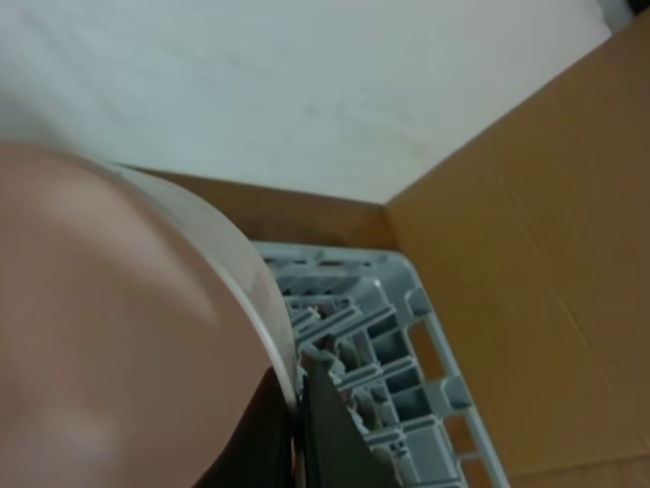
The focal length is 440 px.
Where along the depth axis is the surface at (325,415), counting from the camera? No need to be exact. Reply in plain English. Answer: It's roughly 71 millimetres from the lens.
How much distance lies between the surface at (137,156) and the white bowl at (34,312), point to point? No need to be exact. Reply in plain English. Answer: Around 330 millimetres, point to point.
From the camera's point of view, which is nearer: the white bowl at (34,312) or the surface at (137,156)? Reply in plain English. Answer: It's the white bowl at (34,312).
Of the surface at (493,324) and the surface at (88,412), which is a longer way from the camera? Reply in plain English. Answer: The surface at (493,324), it's more distant.
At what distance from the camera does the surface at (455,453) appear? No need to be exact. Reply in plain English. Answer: Roughly 436 millimetres from the viewpoint.
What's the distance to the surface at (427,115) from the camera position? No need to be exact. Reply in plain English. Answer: The surface at (427,115) sits about 537 millimetres away.
